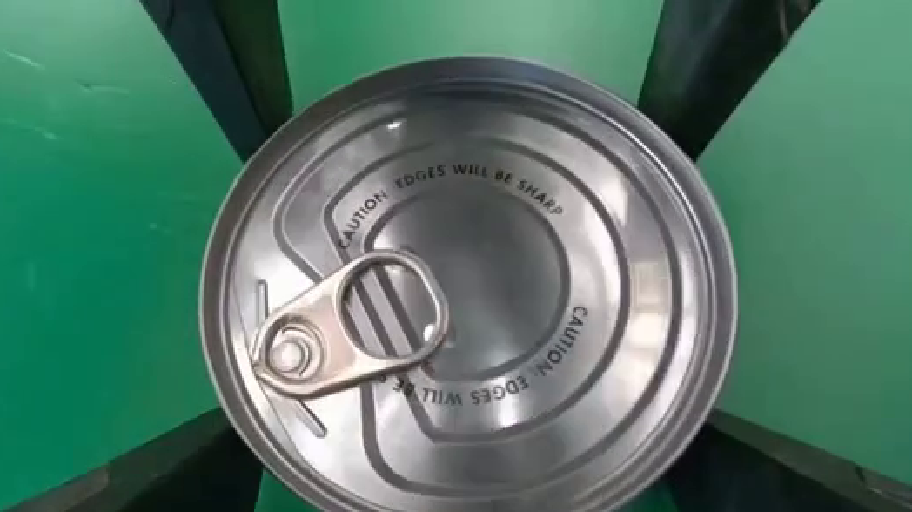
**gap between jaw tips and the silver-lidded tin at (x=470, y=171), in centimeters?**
I estimate 4.8 centimeters.

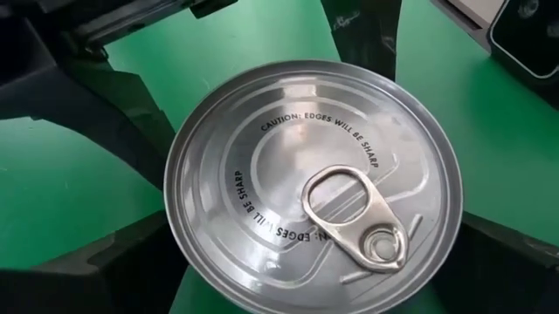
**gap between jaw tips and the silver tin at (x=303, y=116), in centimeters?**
I estimate 3.7 centimeters.

